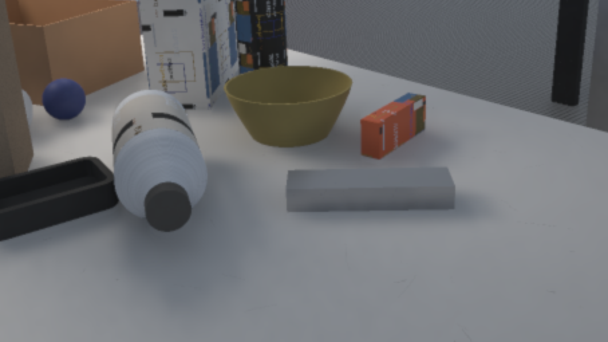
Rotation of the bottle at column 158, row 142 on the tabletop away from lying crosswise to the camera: 73°
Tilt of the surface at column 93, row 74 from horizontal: 90°
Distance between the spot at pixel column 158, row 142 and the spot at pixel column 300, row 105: 0.151 meters
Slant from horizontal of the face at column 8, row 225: 90°
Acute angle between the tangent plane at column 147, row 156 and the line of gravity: 54°
